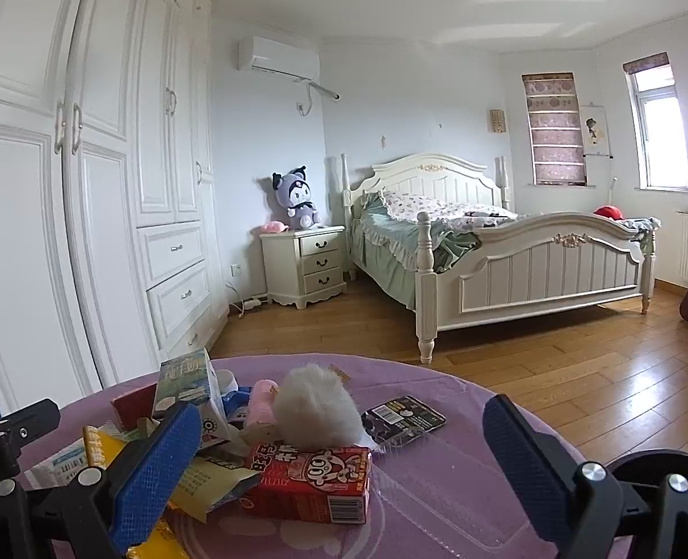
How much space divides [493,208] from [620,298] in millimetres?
1893

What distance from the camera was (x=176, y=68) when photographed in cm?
146.3

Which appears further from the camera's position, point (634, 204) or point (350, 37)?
point (350, 37)

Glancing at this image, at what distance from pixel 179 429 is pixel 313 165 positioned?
338.9 centimetres

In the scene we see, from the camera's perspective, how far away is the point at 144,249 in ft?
3.83

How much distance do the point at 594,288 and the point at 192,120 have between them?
8.647ft

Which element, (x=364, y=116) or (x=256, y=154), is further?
(x=364, y=116)

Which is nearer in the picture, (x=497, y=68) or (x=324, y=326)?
(x=324, y=326)

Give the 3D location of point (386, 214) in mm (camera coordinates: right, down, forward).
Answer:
(379, -584, 3102)

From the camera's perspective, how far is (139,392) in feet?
0.98

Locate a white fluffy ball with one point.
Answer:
(314, 406)

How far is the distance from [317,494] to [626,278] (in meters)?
2.48

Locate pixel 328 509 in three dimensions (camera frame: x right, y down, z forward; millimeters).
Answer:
(-10, 143, 184)

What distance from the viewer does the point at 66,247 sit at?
683 millimetres

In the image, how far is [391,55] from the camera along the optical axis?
3.26 metres

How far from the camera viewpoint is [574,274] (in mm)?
1693

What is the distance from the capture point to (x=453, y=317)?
161.8 cm

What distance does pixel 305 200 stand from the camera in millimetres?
2992
